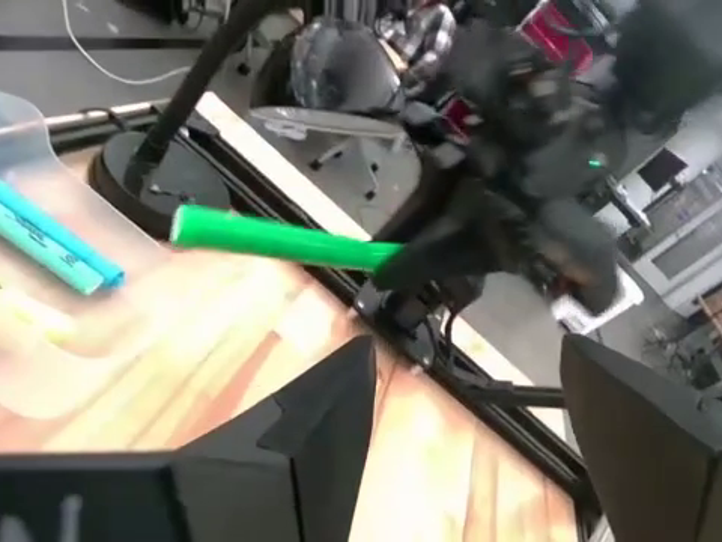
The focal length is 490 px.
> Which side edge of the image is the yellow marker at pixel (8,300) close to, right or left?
left
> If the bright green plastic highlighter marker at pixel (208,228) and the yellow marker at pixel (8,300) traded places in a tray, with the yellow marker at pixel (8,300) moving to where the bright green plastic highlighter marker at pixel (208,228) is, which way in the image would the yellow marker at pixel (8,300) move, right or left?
right
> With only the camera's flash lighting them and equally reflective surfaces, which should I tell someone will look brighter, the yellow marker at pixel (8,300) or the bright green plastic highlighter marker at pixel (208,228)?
the bright green plastic highlighter marker
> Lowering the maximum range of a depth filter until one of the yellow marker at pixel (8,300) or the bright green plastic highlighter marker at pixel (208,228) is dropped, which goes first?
the yellow marker
